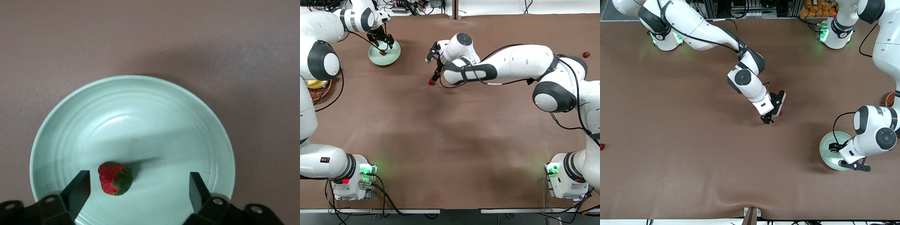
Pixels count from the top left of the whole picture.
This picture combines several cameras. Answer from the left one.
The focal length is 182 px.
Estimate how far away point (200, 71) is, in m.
0.185
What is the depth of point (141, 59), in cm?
18.2
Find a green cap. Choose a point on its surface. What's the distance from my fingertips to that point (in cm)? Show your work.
Where the fingertips would meet: pixel (140, 183), depth ≈ 16.4 cm
Green cap: pixel (124, 181), depth ≈ 17.5 cm
Forward = object depth − fingertip depth = 17.5 − 16.4 = 1.1 cm
Right of the fingertips ≈ -1.6 cm
Down from the fingertips ≈ 0.2 cm
Straight-line distance = √(forward² + right² + down²) = √(1.1² + (-1.6)² + 0.2²) = 2.0 cm
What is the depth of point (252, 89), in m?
0.189
